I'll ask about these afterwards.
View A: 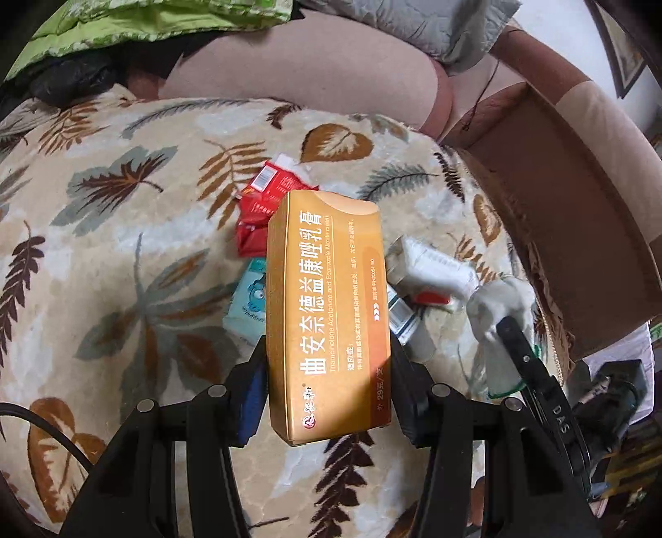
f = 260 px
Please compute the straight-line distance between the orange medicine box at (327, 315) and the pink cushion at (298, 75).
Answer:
Roughly 49.3 cm in a straight line.
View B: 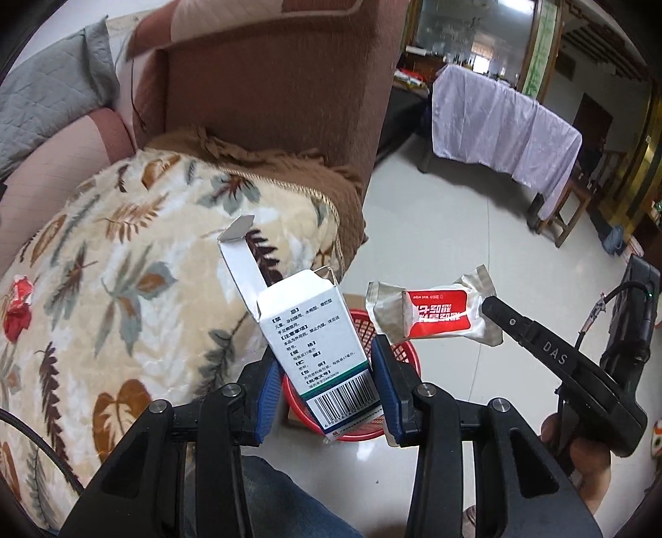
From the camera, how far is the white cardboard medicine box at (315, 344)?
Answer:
10.1 cm.
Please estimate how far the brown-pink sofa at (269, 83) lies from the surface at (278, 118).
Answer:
About 9.2 cm, straight-line.
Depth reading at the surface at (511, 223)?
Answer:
That's 129.0 cm.
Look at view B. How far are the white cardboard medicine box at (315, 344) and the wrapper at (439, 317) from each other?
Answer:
Straight line: 13.8 cm.
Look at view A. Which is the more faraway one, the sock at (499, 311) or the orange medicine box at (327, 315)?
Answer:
Probably the sock.
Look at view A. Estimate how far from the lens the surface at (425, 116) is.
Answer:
The depth is 53.4 cm.
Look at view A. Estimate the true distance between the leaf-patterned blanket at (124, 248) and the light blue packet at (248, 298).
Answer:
Looks like 13.5 cm.
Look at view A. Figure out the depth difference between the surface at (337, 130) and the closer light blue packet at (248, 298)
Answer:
My estimate is 20.6 cm.
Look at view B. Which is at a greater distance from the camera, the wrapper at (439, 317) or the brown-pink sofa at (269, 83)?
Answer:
The more distant is the brown-pink sofa.
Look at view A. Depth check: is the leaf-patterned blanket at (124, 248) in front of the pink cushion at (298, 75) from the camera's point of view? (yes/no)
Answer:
Yes.
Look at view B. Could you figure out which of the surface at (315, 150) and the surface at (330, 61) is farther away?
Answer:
That's the surface at (315, 150).
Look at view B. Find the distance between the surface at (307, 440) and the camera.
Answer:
It's roughly 53.4 cm from the lens.
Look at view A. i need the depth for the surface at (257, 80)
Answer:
Roughly 35.8 cm.
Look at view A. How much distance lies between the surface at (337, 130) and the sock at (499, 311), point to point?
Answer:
About 39.6 cm.
